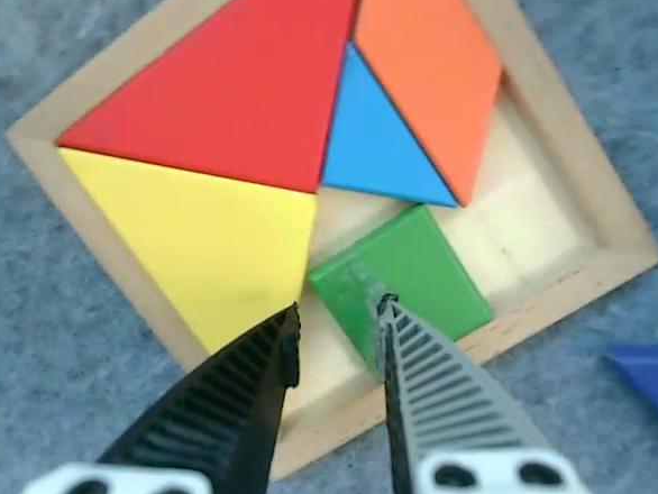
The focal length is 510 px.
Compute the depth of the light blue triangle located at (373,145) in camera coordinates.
I'd estimate 12.0 cm.
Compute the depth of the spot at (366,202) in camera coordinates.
I'd estimate 13.1 cm.
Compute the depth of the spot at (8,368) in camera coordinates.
I'd estimate 15.1 cm.
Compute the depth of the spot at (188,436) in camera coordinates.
I'd estimate 8.5 cm.
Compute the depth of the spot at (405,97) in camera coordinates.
I'd estimate 11.8 cm.
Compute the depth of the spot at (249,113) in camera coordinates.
I'd estimate 12.1 cm.
